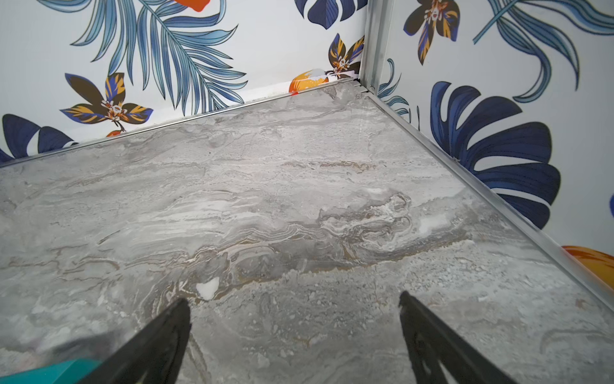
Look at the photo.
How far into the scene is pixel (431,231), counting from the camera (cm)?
21.7 centimeters
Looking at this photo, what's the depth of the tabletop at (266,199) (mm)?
265 millimeters
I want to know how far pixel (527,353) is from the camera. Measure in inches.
5.9 inches
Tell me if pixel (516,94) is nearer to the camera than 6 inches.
No
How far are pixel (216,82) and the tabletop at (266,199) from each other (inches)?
11.4 inches
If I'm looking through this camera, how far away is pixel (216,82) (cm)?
42.7 centimeters
